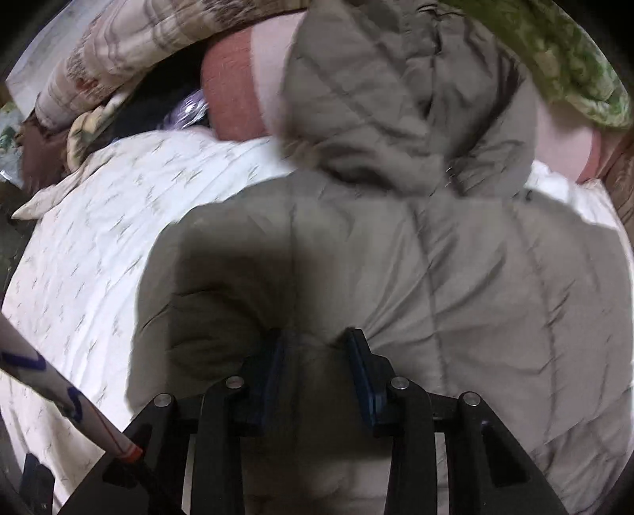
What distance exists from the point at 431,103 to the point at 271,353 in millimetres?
272

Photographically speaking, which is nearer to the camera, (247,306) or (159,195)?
(247,306)

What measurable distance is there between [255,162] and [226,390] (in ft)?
0.843

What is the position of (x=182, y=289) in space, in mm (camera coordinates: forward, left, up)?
(112, 67, -8)

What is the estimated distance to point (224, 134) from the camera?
0.994 feet

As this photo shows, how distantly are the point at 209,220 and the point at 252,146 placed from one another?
0.195m

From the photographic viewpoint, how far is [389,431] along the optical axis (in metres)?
0.062

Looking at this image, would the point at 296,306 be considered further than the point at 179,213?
No

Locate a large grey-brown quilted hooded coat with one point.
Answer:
(436, 258)

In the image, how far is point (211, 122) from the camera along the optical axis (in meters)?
0.311

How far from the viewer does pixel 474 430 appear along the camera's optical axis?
0.048 m

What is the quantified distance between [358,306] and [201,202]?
0.204 m

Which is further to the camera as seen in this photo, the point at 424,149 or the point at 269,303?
the point at 424,149

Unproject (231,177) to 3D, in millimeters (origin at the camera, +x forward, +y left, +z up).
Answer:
(248, 92, 109)

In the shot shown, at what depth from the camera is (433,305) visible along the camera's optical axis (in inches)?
4.75

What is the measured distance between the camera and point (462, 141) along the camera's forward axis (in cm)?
18.9

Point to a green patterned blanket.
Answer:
[555,52]

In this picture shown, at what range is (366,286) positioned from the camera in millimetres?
120

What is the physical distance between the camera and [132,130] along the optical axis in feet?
0.957
